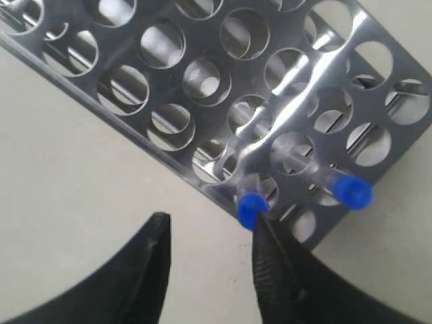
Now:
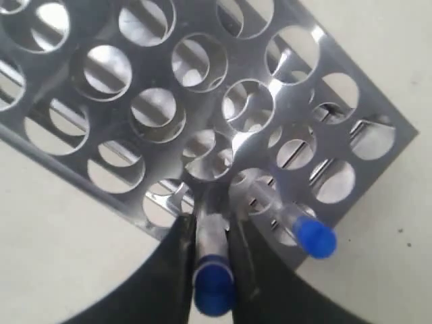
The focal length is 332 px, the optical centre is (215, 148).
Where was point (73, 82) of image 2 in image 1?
[136, 51]
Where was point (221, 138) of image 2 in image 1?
[262, 103]
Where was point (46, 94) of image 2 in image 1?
[114, 63]
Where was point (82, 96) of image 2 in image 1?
[144, 65]
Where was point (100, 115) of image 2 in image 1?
[158, 81]
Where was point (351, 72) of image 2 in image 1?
[383, 40]
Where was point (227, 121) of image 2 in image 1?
[269, 87]
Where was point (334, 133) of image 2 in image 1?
[370, 98]
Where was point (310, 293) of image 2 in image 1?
on the gripper
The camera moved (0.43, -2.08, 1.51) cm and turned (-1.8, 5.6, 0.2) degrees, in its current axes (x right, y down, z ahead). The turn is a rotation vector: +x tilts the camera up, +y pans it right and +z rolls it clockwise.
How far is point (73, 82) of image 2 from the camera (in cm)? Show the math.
In image 1: (136, 51)
Lens distortion: small
With the camera's turn undone = (136, 51) rotated by (1.8, -5.6, -0.2) degrees = (99, 37)
Disparity in y = 37 - 82 = -45 px
Pixels from centre = 37 - 148 = -111 px
Depth = (focal length × move down - pixels from centre × move ahead) / disparity = (332 × (-2.08) - (-111) × 1.51) / (-45) = (-690.56 - (-167.61)) / (-45) = -522.95 / (-45) = 11.6 cm
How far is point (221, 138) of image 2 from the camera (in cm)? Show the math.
In image 1: (262, 103)
Lens distortion: small
With the camera's turn undone = (262, 103) rotated by (1.8, -5.6, -0.2) degrees = (229, 93)
Disparity in y = 93 - 138 = -45 px
Pixels from centre = 93 - 148 = -55 px
Depth = (focal length × move down - pixels from centre × move ahead) / disparity = (332 × (-2.08) - (-55) × 1.51) / (-45) = (-690.56 - (-83.05)) / (-45) = -607.51 / (-45) = 13.5 cm
